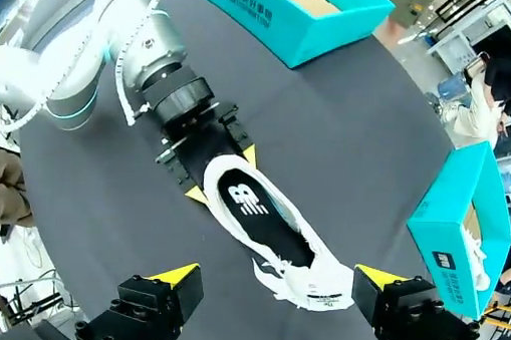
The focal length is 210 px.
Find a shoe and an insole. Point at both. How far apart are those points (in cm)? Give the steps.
Shoe: pixel (266, 208), depth ≈ 28.9 cm
Insole: pixel (244, 196), depth ≈ 28.8 cm
Difference in the image plane ≈ 3.5 cm
Depth difference = 28.9 - 28.8 = 0.1 cm
Distance = √(difference in the image plane² + depth difference²) = √(3.5² + 0.1²) = 3.5 cm
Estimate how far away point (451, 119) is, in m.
1.238
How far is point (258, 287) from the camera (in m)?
0.319
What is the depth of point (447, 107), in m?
1.249
